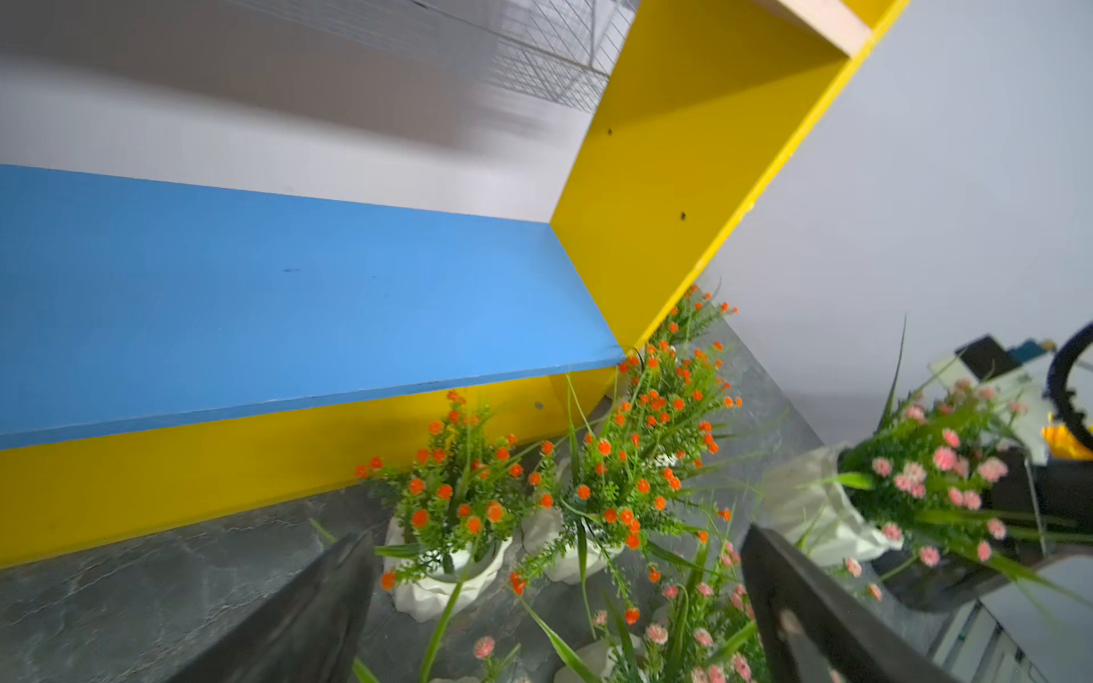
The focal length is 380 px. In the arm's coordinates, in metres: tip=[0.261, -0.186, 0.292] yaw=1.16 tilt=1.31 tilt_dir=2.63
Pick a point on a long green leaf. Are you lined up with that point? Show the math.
Long green leaf: pixel (450, 608)
Going straight down, the gripper lands at: (444, 659)
Error right in the picture ≈ -0.001 m
Error up in the picture ≈ 0.019 m
Picture right, in the arm's axes = (cos(yaw), sin(yaw)) = (cos(1.16), sin(1.16)) = (0.399, 0.917)
Picture up, in the arm's axes = (-sin(yaw), cos(yaw)) = (-0.917, 0.399)
Move = error right × picture right + error up × picture up = -0.001 × (0.399, 0.917) + 0.019 × (-0.917, 0.399) = (-0.018, 0.007) m
Target = tip + move = (0.261, -0.186) + (-0.018, 0.007) = (0.243, -0.179) m
Length of the move = √((-0.018)² + 0.007²) = 0.019 m
Lined up (within 0.02 m)? 0.019 < 0.02, so yes
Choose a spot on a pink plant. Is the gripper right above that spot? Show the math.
Pink plant: pixel (942, 456)
Going straight down, the gripper lands at: (444, 659)
Error right in the picture ≈ 0.306 m
Error up in the picture ≈ 0.106 m
Picture right, in the arm's axes = (cos(yaw), sin(yaw)) = (cos(1.16), sin(1.16)) = (0.399, 0.917)
Picture up, in the arm's axes = (-sin(yaw), cos(yaw)) = (-0.917, 0.399)
Move = error right × picture right + error up × picture up = 0.306 × (0.399, 0.917) + 0.106 × (-0.917, 0.399) = (0.025, 0.323) m
Target = tip + move = (0.261, -0.186) + (0.025, 0.323) = (0.286, 0.137) m
Length of the move = √(0.025² + 0.323²) = 0.324 m
Lined up (within 0.02 m)? 0.324 ≥ 0.02, so no
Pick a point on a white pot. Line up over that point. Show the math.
White pot: pixel (798, 506)
Going straight down, the gripper lands at: (444, 659)
Error right in the picture ≈ 0.289 m
Error up in the picture ≈ 0.116 m
Picture right, in the arm's axes = (cos(yaw), sin(yaw)) = (cos(1.16), sin(1.16)) = (0.399, 0.917)
Picture up, in the arm's axes = (-sin(yaw), cos(yaw)) = (-0.917, 0.399)
Move = error right × picture right + error up × picture up = 0.289 × (0.399, 0.917) + 0.116 × (-0.917, 0.399) = (0.009, 0.311) m
Target = tip + move = (0.261, -0.186) + (0.009, 0.311) = (0.270, 0.125) m
Length of the move = √(0.009² + 0.311²) = 0.311 m
Already lined up (within 0.02 m)? 0.311 ≥ 0.02, so no
